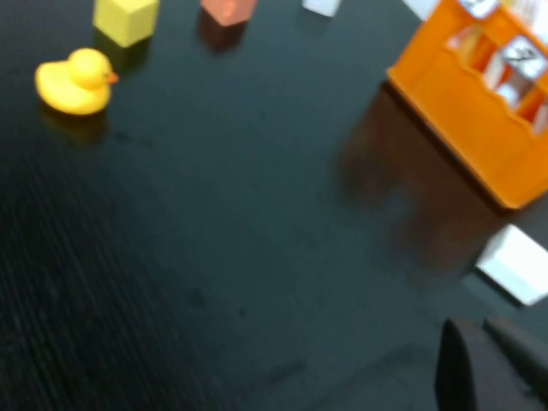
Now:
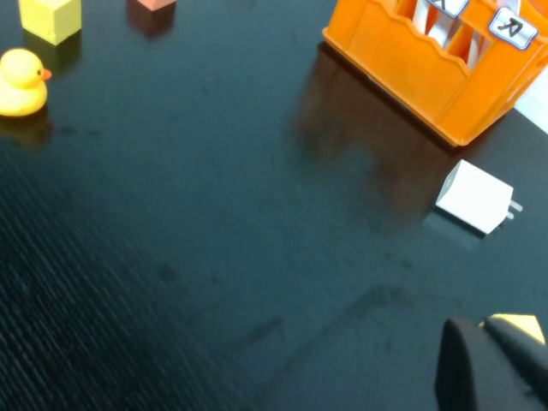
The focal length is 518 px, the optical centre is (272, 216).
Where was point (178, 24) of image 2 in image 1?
[245, 42]
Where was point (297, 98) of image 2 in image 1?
[352, 135]
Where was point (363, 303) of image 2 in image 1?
[389, 361]
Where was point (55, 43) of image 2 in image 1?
[124, 45]
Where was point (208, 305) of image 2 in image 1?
[232, 339]
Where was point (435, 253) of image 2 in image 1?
[470, 319]
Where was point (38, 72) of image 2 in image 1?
[106, 75]
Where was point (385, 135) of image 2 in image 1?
[436, 186]
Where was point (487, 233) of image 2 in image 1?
[528, 304]
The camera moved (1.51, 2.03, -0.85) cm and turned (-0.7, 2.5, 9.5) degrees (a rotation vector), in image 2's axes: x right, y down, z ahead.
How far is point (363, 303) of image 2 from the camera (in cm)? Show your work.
In image 1: (389, 361)
Lens distortion: small
With the camera's turn undone = (389, 361) rotated by (0.7, -2.5, -9.5) degrees = (387, 334)
Parallax in y = 334 − 303 = 31 px
Pixels from centre = 334 − 216 = 118 px
Depth = (focal length × move down − pixels from centre × move ahead) ÷ parallax = (518 × 2.03 − 118 × (-0.85)) ÷ 31 = (1051.54 − (-100.3)) ÷ 31 = 1151.84 ÷ 31 = 37.2 cm
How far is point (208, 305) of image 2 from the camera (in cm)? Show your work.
In image 1: (232, 339)
Lens distortion: small
With the camera's turn undone = (232, 339) rotated by (0.7, -2.5, -9.5) degrees = (230, 340)
Parallax in y = 340 − 305 = 35 px
Pixels from centre = 340 − 216 = 124 px
Depth = (focal length × move down − pixels from centre × move ahead) ÷ parallax = (518 × 2.03 − 124 × (-0.85)) ÷ 35 = (1051.54 − (-105.4)) ÷ 35 = 1156.94 ÷ 35 = 33.1 cm
